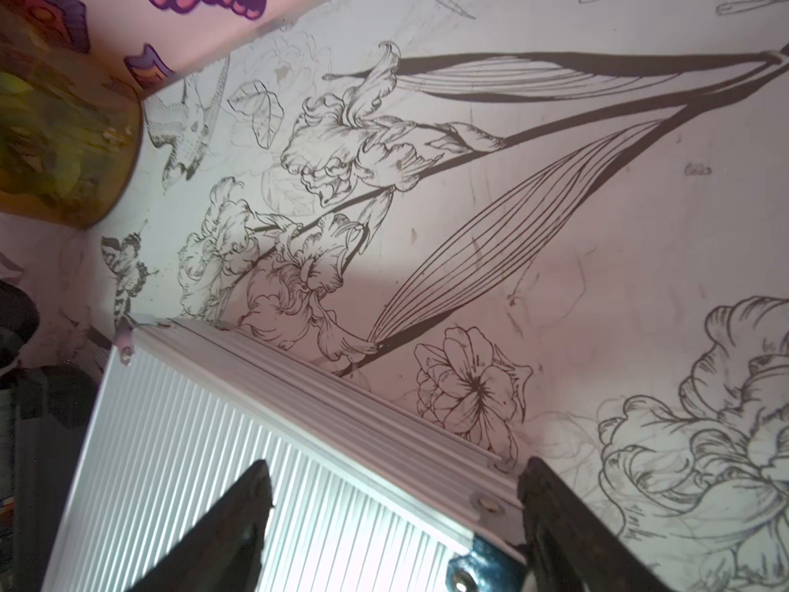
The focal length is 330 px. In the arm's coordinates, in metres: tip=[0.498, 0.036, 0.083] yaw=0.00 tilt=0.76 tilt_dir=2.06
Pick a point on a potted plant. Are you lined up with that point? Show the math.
Potted plant: pixel (32, 129)
Going straight down, the gripper lands at: (455, 432)
Offset right in the image: about -0.311 m
Offset up in the image: about 0.193 m
Image right, in the arm's axes = (cos(yaw), sin(yaw)) = (cos(0.00), sin(0.00)) = (1.000, 0.000)
Image up, in the arm's axes = (-sin(yaw), cos(yaw)) = (0.000, 1.000)
Move = offset right * image right + offset up * image up = -0.311 * (1.000, 0.000) + 0.193 * (0.000, 1.000) = (-0.311, 0.193) m
New position = tip + move = (0.498, 0.036) + (-0.311, 0.193) = (0.187, 0.229) m
Length of the move = sqrt((-0.311)^2 + 0.193^2) = 0.366 m
Lined up (within 0.02 m)? 0.366 >= 0.02, so no
